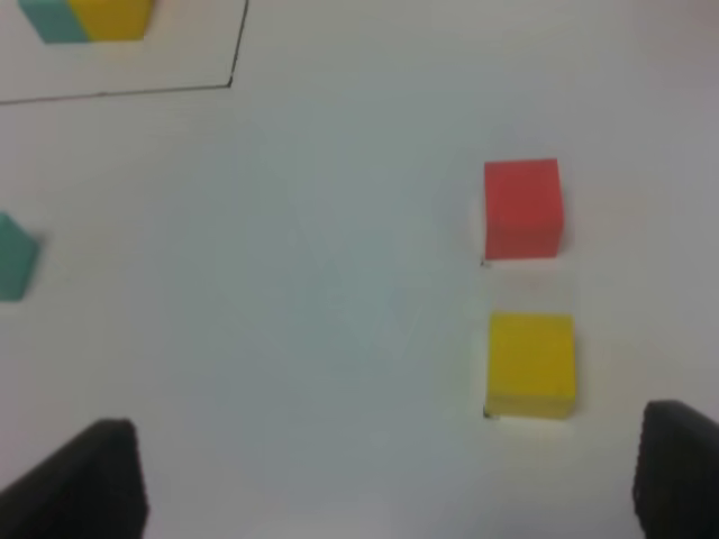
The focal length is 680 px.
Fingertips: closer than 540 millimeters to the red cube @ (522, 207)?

Yes

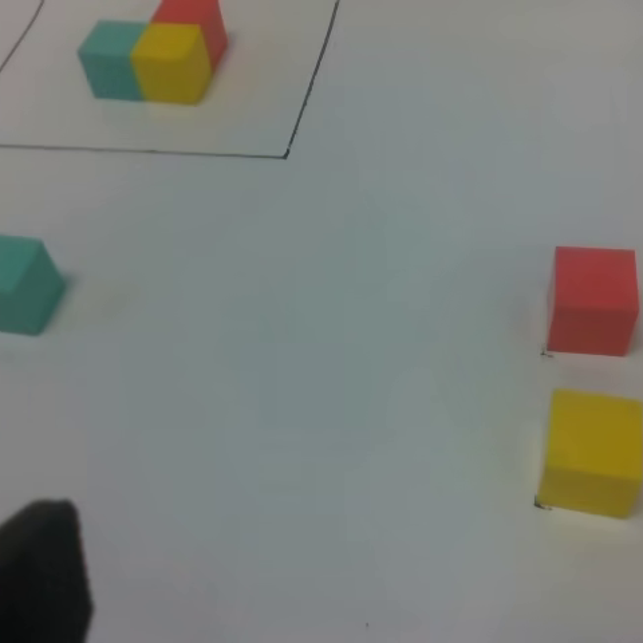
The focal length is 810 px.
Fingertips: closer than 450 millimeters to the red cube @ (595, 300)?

Yes

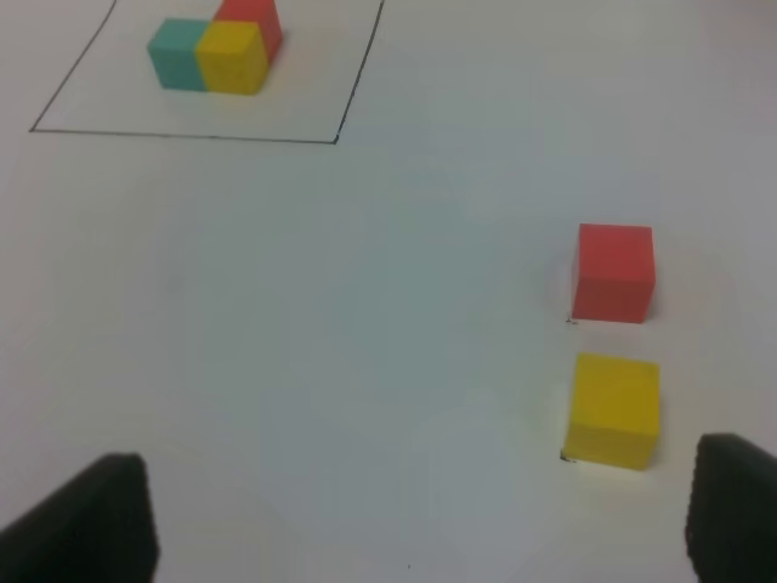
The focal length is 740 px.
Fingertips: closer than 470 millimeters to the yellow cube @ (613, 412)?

Yes

